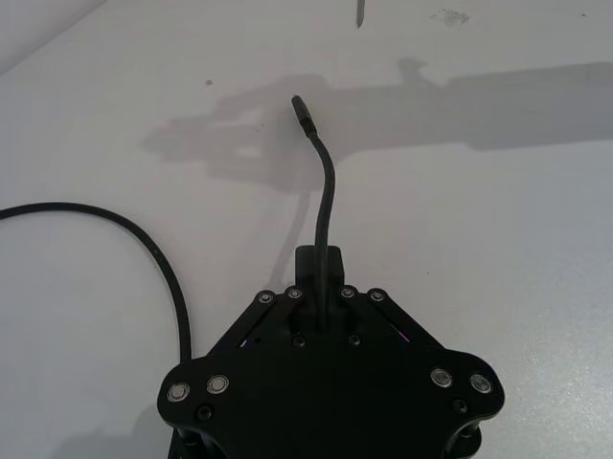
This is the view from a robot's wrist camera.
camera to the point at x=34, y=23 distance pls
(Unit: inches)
Seen from the camera, the point at x=34, y=23 lies at a depth of 13 inches.
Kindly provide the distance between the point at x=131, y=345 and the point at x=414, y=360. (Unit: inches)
The point at x=414, y=360 lies at a distance from the point at x=131, y=345 of about 6 inches.
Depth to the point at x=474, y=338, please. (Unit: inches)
The distance from the camera to the point at x=474, y=338 is 7 inches.
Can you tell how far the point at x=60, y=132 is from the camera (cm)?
Measured from the camera, the point at x=60, y=132 is 27 centimetres away.
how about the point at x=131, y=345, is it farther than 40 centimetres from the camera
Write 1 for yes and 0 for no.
0
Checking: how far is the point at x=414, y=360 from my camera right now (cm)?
The point at x=414, y=360 has a depth from the camera of 10 centimetres.
